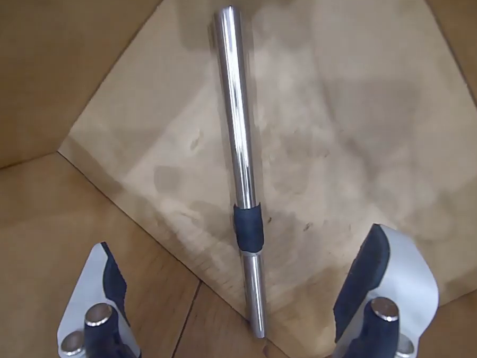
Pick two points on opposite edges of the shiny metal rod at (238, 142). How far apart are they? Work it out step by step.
Real size ~ 23.3 cm
Edges: (224, 7), (260, 338)
Size in the image = sqrt((260 - 224)**2 + (338 - 7)**2) = 333 px
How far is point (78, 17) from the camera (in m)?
0.096
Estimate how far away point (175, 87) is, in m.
0.153
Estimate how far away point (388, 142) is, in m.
0.156
